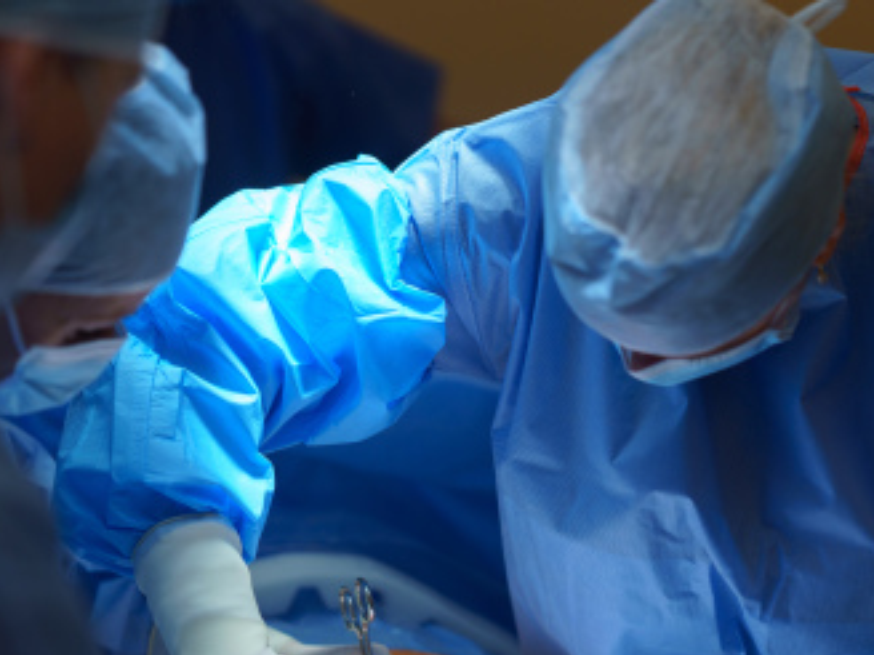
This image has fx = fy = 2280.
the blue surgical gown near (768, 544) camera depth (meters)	1.78
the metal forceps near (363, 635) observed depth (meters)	1.88
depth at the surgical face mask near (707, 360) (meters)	1.69
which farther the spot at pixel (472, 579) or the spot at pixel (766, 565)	spot at pixel (472, 579)
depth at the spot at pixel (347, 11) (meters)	2.05
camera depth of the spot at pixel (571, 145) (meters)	1.61
